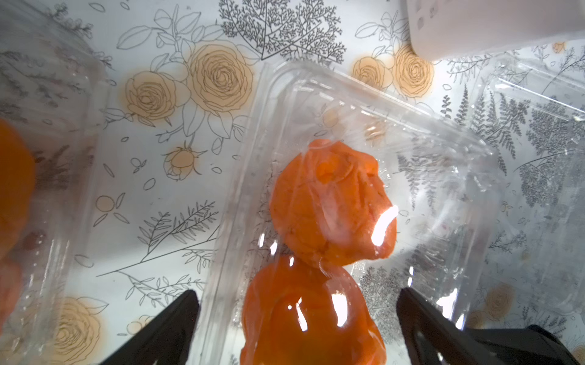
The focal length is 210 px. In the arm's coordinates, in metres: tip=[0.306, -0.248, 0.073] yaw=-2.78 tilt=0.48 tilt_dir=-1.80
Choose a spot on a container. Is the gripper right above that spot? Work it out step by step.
Container: at (53, 90)
Where the gripper would land: (295, 297)
Error right in the picture ≈ -0.118 m
Error up in the picture ≈ 0.095 m
Picture right, in the arm's axes = (cos(yaw), sin(yaw)) = (cos(-2.78), sin(-2.78)) = (-0.935, -0.354)
Picture up, in the arm's axes = (-sin(yaw), cos(yaw)) = (0.354, -0.935)
Move = error right × picture right + error up × picture up = -0.118 × (-0.935, -0.354) + 0.095 × (0.354, -0.935) = (0.144, -0.047) m
Goal = tip + move = (0.306, -0.248) + (0.144, -0.047) = (0.450, -0.295) m
Distance to move = √(0.144² + (-0.047)²) = 0.151 m
Lined up (within 0.02 m)? 0.151 ≥ 0.02, so no
